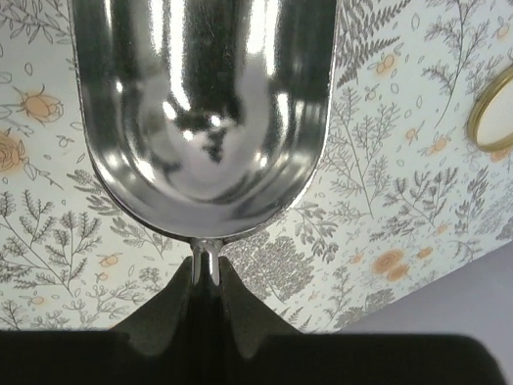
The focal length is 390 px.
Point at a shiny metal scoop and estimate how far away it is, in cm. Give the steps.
Location: (205, 70)
Edge pixels: (83, 113), (327, 113)
Apparent size = 327 − 83 = 244 px
Real size ≈ 7.9 cm
Distance from the camera = focal length × real size ÷ apparent size = 390 × 7.9 ÷ 244 = 12.6 cm
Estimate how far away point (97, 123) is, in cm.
12.7
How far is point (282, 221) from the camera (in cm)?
33.5
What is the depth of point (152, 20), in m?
0.11
